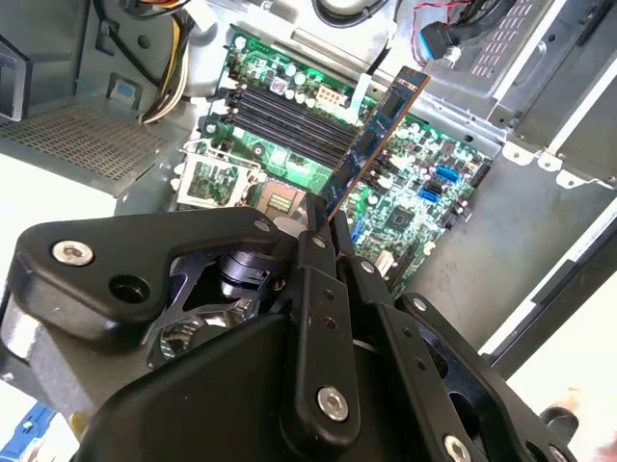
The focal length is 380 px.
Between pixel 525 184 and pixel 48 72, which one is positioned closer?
pixel 48 72

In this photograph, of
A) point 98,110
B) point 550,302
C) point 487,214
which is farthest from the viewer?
point 487,214

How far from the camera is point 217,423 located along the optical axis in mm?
58

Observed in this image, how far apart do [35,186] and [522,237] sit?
31.3 cm

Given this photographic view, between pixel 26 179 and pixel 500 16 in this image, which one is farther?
pixel 500 16

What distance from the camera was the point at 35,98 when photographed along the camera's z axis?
254 millimetres

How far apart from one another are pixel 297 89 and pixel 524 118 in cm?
20.1

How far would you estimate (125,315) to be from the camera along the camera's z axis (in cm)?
6.5

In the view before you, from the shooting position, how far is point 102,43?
300mm

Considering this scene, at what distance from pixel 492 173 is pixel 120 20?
1.091ft

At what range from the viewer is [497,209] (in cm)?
31.5

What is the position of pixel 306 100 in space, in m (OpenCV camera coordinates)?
(-0.001, -0.105, 0.307)

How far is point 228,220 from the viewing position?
108mm

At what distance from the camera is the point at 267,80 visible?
30.5 cm

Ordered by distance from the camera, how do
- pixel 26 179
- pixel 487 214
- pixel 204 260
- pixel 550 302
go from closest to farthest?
pixel 204 260
pixel 26 179
pixel 550 302
pixel 487 214

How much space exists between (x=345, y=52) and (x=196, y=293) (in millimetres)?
271

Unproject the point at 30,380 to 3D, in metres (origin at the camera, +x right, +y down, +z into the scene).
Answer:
(-0.055, 0.030, 0.074)

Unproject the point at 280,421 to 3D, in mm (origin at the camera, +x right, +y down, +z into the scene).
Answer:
(-5, 32, 63)

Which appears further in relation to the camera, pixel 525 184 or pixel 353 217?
pixel 353 217

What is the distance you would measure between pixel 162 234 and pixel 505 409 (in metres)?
0.087

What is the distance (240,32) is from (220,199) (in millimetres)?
142

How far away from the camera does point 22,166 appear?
19.2cm

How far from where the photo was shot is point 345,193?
151 mm
